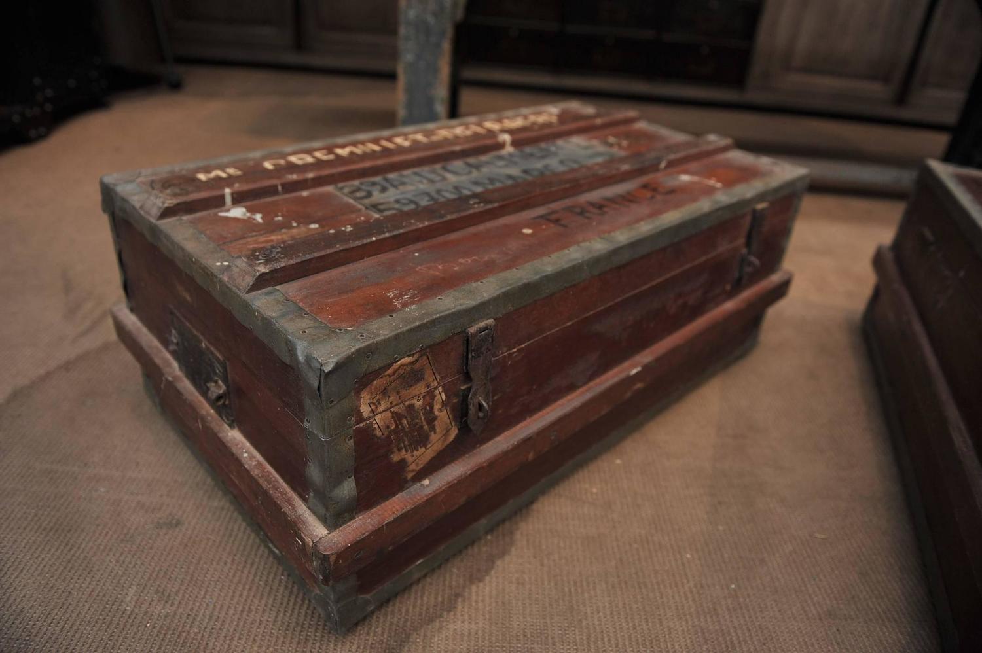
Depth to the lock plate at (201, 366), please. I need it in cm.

130.3 centimetres from the camera.

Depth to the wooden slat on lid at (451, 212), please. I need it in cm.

136.0 centimetres from the camera.

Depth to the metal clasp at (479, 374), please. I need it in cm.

120.5 centimetres from the camera.

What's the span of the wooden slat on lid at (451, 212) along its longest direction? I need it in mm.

It measures roughly 765 millimetres.

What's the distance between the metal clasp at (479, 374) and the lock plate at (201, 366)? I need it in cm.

Around 40.9 centimetres, point to point.

